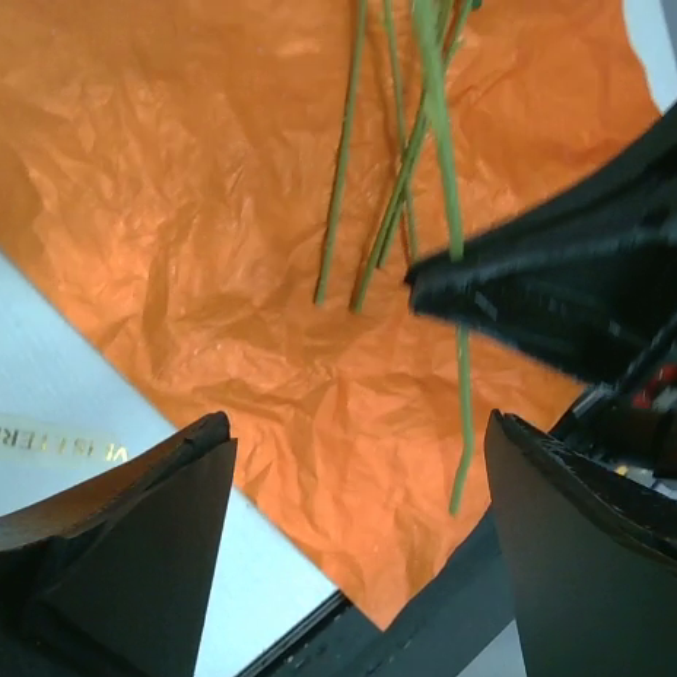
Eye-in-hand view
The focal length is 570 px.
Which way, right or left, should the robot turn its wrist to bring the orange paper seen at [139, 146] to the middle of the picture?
left
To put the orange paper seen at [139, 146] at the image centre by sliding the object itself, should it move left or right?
right
